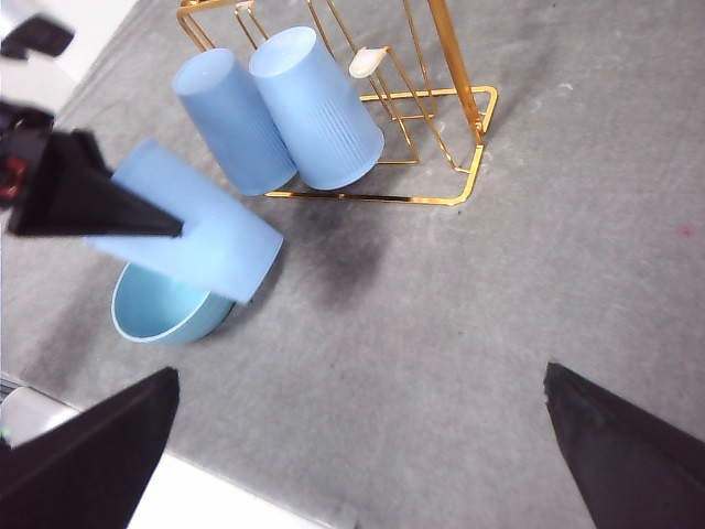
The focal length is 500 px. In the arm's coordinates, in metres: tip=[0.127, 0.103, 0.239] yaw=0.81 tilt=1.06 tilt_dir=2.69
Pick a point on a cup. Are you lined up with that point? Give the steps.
Cup: at (334, 140)
Where the gripper would land if it went straight down: (542, 514)
Error right in the image ~ -0.091 m
Error up in the image ~ 0.259 m
Image right, in the arm's axes = (cos(yaw), sin(yaw)) = (cos(0.81), sin(0.81)) = (0.689, 0.724)
Image up, in the arm's axes = (-sin(yaw), cos(yaw)) = (-0.724, 0.689)
Move = error right * image right + error up * image up = -0.091 * (0.689, 0.724) + 0.259 * (-0.724, 0.689) = (-0.250, 0.113) m
Target = tip + move = (0.127, 0.103) + (-0.250, 0.113) = (-0.123, 0.216) m
Distance to move = sqrt((-0.250)**2 + 0.113**2) = 0.274 m
Lined up (within 0.02 m)? 0.274 >= 0.02, so no
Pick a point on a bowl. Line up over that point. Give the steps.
Bowl: at (158, 309)
Where the gripper would land if it went straight down: (542, 514)
Error right in the image ~ -0.312 m
Error up in the image ~ 0.188 m
Image right, in the arm's axes = (cos(yaw), sin(yaw)) = (cos(0.81), sin(0.81)) = (0.689, 0.724)
Image up, in the arm's axes = (-sin(yaw), cos(yaw)) = (-0.724, 0.689)
Move = error right * image right + error up * image up = -0.312 * (0.689, 0.724) + 0.188 * (-0.724, 0.689) = (-0.351, -0.096) m
Target = tip + move = (0.127, 0.103) + (-0.351, -0.096) = (-0.224, 0.007) m
Distance to move = sqrt((-0.351)**2 + (-0.096)**2) = 0.364 m
Already lined up (within 0.02 m)? 0.364 >= 0.02, so no
